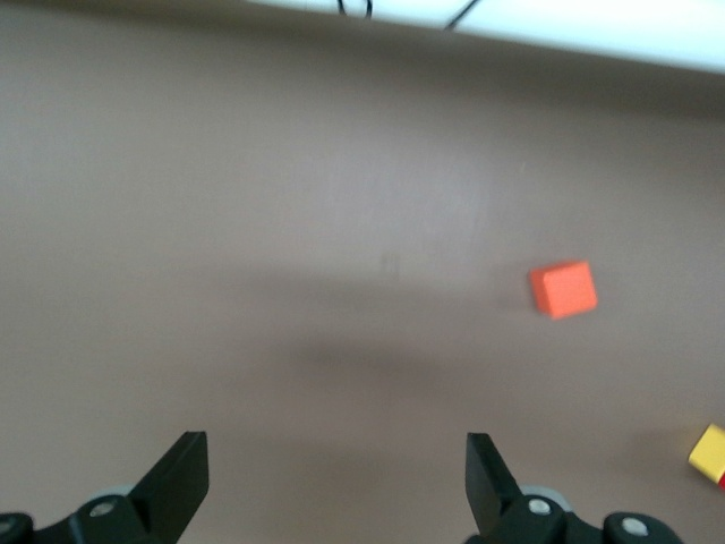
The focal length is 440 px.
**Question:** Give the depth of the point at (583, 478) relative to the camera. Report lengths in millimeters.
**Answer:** 543

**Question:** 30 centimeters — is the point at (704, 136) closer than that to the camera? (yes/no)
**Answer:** No

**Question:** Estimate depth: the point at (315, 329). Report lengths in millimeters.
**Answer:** 542

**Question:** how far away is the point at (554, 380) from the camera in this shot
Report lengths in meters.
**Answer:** 0.533

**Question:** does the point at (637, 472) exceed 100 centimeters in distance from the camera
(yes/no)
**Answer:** No

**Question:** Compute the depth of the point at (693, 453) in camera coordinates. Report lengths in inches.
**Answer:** 20.8

